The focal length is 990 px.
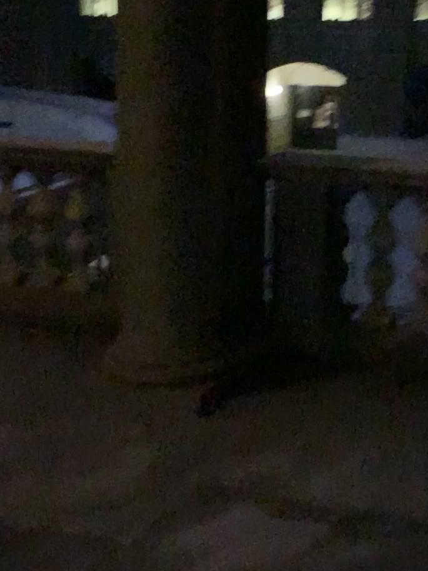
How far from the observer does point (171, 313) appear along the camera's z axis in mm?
4330

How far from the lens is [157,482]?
11.9 ft

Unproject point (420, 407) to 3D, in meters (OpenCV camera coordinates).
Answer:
(0.90, 0.53, 4.29)

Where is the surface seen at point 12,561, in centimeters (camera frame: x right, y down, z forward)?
(-61, 85, 309)

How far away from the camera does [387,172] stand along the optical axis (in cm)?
444

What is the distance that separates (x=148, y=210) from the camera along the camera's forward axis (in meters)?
4.19

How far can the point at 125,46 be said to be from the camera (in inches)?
158

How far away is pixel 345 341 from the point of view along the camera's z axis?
474 centimetres

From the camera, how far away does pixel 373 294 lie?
4674 mm

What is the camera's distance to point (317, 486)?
3581mm

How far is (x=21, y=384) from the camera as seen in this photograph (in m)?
4.69

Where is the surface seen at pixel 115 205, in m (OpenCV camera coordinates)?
(-0.41, -0.34, 4.20)
